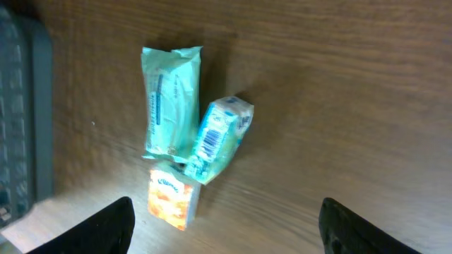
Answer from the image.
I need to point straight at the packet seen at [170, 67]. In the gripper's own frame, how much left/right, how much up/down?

52 mm to the left / 31 mm up

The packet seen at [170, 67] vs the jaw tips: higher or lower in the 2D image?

higher

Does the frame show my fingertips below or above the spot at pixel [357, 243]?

above

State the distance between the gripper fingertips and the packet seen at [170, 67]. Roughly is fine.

around 163 mm

